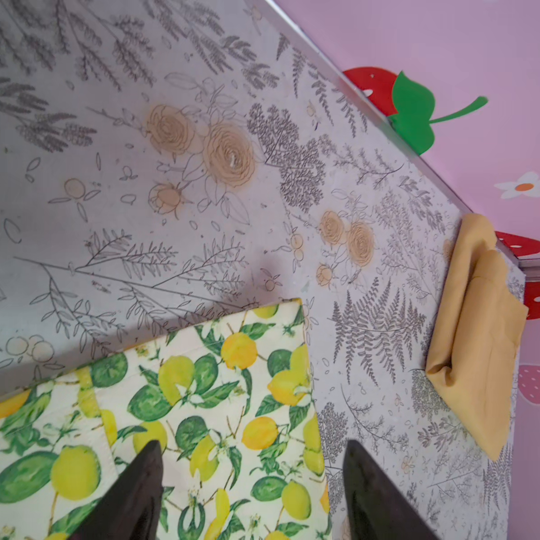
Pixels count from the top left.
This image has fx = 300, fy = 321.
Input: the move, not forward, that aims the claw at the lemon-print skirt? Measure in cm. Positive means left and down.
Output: [10.9, 4.3]
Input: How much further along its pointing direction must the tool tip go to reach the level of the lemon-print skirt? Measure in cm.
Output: 1.9
